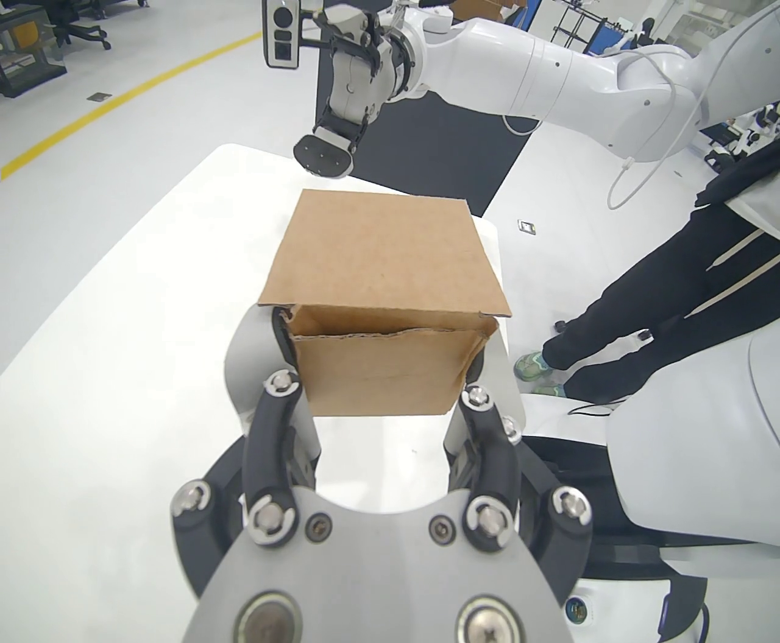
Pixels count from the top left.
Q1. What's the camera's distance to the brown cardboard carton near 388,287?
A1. 10.0 centimetres

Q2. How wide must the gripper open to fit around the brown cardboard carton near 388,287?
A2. 8.3 centimetres

